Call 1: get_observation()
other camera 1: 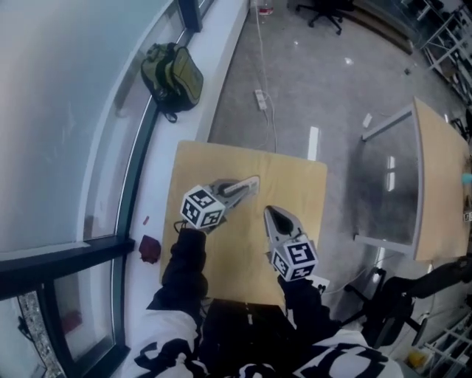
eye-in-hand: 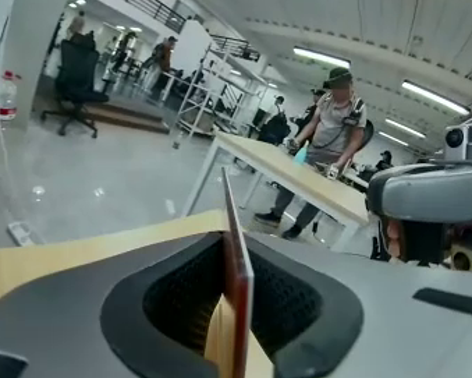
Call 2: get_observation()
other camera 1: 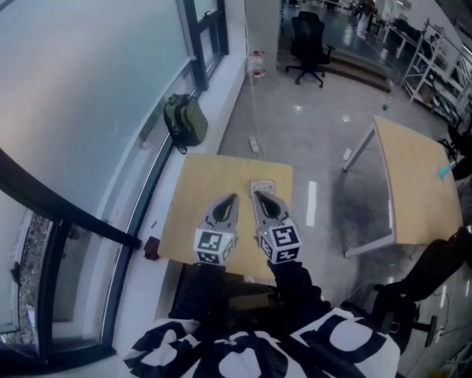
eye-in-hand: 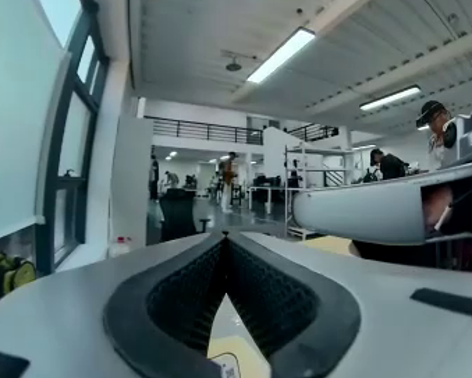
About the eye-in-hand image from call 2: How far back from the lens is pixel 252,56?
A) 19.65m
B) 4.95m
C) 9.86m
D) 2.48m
D
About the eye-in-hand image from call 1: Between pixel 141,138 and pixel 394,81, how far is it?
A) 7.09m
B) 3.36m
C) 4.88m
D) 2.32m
C
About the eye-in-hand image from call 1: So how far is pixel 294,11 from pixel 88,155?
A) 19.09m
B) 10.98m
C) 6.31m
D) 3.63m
D
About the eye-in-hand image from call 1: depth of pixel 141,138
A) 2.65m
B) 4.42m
A
